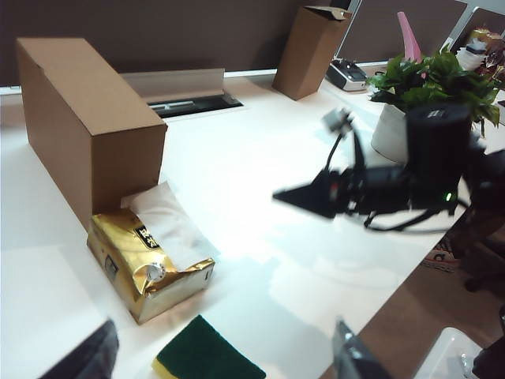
If the aim is to nudge the tissue pack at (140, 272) so it ends up nearer the potted plant, should the gripper contact the tissue pack on its left or right side from the camera's perspective?
[1] left [2] right
1
If a sheet slid horizontally across the camera's lens and covered the potted plant before the sponge, which side did it come in from, left or right?
[1] left [2] right
2
Scanning the photo bottom row first and moving up, which gets encountered earlier, the potted plant or the tissue pack?
[1] the potted plant [2] the tissue pack
2
